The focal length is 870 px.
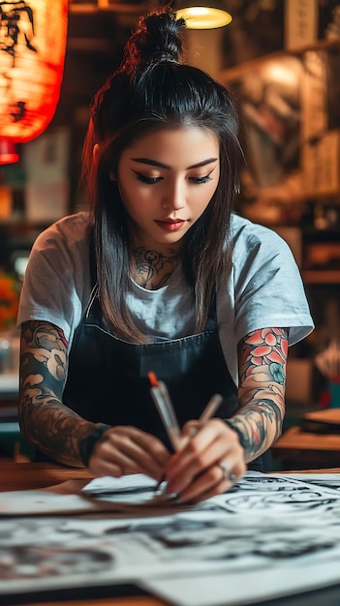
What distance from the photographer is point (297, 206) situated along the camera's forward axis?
5129 mm

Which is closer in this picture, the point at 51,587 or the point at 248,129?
the point at 51,587

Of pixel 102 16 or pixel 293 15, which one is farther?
pixel 102 16

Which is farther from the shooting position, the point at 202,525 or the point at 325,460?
the point at 325,460

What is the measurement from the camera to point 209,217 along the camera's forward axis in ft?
5.49

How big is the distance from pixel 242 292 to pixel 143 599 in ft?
2.80

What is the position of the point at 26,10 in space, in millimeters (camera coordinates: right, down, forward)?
(-366, -749, 2236)

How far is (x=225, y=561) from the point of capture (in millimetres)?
976

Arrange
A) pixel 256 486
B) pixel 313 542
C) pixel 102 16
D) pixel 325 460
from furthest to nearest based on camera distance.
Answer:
pixel 102 16 → pixel 325 460 → pixel 256 486 → pixel 313 542

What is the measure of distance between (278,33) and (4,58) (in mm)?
3186

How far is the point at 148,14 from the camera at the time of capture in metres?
1.71

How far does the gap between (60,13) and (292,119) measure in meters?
2.98

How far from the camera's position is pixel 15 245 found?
6.68 meters

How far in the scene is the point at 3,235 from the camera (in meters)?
7.24

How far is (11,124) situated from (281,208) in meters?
3.03

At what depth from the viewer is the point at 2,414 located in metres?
3.27

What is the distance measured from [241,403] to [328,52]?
3.70 m

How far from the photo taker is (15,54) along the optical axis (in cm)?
230

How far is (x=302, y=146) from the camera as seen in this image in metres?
5.05

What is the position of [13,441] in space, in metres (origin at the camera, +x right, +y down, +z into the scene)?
(-0.59, 0.52, 3.30)

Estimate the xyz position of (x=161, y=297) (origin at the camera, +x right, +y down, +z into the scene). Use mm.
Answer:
(-17, -10, 1701)

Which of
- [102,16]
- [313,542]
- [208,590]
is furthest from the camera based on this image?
[102,16]

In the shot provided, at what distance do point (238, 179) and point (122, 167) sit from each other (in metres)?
0.28
